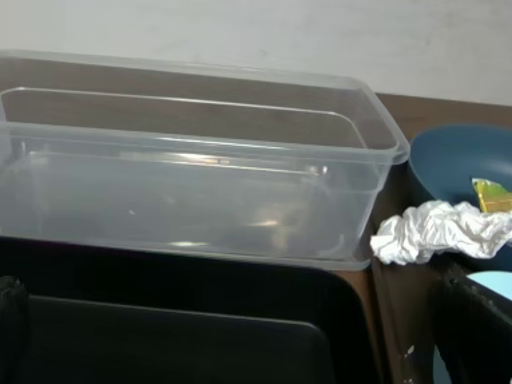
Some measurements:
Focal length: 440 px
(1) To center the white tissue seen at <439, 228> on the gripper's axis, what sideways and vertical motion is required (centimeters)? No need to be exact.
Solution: Go 15 centimetres right and 11 centimetres down.
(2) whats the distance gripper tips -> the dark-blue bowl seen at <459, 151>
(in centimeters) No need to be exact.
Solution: It's 42 centimetres.
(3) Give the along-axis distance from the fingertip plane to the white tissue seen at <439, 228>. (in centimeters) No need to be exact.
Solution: Approx. 18 centimetres.
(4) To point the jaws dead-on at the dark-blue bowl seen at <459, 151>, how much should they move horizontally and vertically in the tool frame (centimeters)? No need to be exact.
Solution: You'd move 24 centimetres right and 13 centimetres down.
